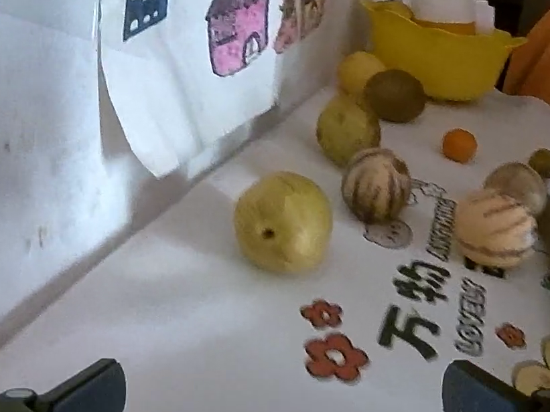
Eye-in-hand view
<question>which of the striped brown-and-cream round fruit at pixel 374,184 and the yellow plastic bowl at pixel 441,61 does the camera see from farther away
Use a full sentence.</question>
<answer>Of the striped brown-and-cream round fruit at pixel 374,184 and the yellow plastic bowl at pixel 441,61, the one farther from the camera is the yellow plastic bowl.</answer>
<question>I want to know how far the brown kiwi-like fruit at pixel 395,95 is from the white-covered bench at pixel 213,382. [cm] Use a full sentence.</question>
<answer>The segment joining the brown kiwi-like fruit at pixel 395,95 and the white-covered bench at pixel 213,382 has a length of 37.1 cm.</answer>
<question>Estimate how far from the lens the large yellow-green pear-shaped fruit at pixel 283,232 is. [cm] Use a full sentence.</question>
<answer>The range from the camera to the large yellow-green pear-shaped fruit at pixel 283,232 is 24.4 cm.</answer>
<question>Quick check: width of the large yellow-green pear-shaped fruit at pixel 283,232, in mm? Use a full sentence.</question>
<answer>In reality, the large yellow-green pear-shaped fruit at pixel 283,232 is 52 mm wide.</answer>
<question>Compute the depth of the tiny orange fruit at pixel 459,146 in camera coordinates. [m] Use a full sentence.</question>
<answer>The tiny orange fruit at pixel 459,146 appears at a camera distance of 0.429 m.</answer>
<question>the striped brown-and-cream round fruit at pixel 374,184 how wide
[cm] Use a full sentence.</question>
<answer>Measured across, the striped brown-and-cream round fruit at pixel 374,184 comes to 4.7 cm.</answer>
